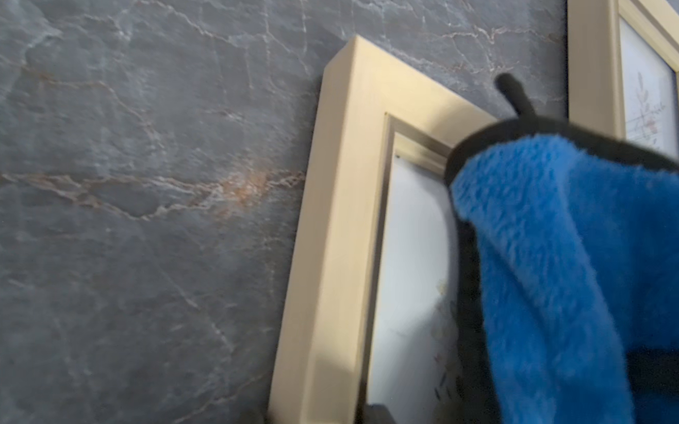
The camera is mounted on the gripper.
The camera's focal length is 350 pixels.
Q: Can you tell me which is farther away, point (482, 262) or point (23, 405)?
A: Looks like point (482, 262).
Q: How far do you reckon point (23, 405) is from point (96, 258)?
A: Just about 33 mm.
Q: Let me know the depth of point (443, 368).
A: The depth is 124 mm.
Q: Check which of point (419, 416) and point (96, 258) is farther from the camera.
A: I'd go with point (419, 416).
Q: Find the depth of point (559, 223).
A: Its depth is about 103 mm.
